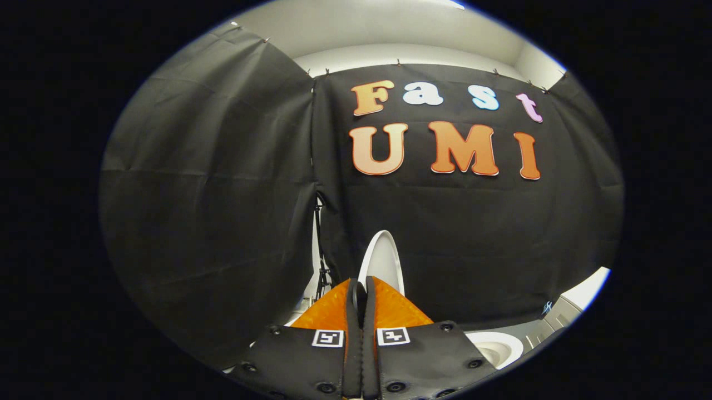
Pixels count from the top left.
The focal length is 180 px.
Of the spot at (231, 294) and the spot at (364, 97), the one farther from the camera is the spot at (364, 97).
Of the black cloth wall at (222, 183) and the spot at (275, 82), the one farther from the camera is the spot at (275, 82).
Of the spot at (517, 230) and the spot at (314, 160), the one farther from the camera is the spot at (314, 160).
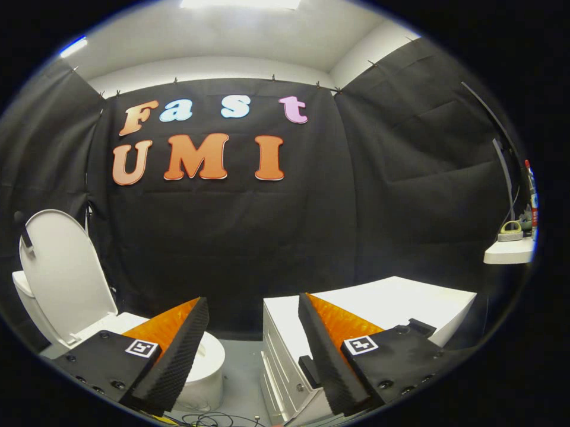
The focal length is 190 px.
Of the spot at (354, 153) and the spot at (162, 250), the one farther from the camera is the spot at (354, 153).
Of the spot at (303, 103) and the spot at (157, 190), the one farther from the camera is the spot at (303, 103).
